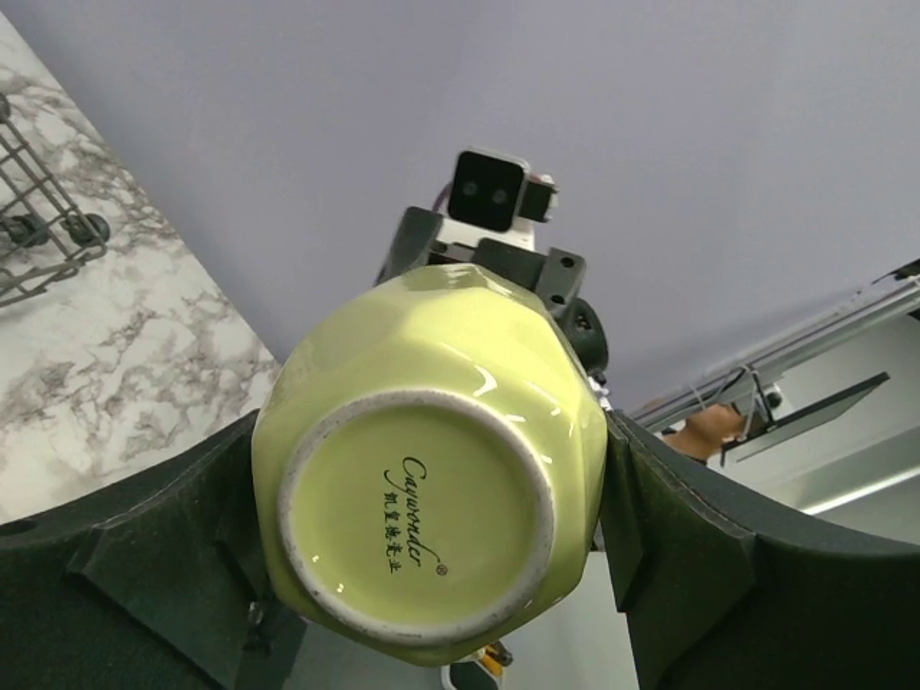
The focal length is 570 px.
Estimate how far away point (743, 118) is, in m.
0.710
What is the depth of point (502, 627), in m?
0.103
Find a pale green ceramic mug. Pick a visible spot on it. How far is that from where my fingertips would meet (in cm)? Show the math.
Where the fingertips would meet: pixel (439, 423), depth ≈ 14.9 cm
Pale green ceramic mug: pixel (429, 439), depth ≈ 9.5 cm
Ahead = object depth - fingertip depth = 9.5 - 14.9 = -5.4 cm
Right of the fingertips ≈ 0.1 cm
Down from the fingertips ≈ -0.4 cm
Straight-line distance = sqrt(ahead^2 + right^2 + down^2) = sqrt((-5.4)^2 + 0.1^2 + (-0.4)^2) = 5.4 cm
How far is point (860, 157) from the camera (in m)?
0.725
